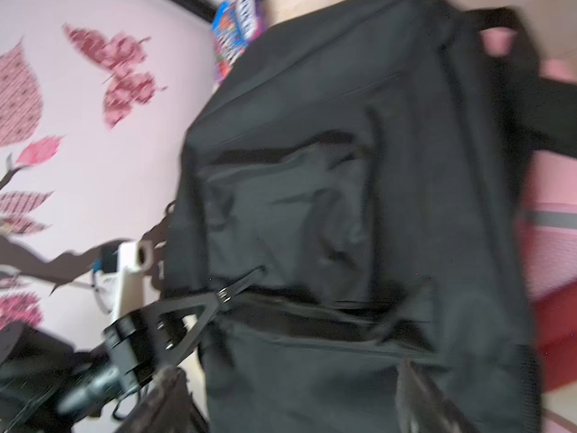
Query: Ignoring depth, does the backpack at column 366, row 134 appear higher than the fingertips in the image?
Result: Yes.
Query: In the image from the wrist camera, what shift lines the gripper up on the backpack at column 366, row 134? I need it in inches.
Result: 1.9 inches to the right, 1.3 inches up.
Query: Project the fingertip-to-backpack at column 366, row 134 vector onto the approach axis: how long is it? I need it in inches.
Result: 6.3 inches.
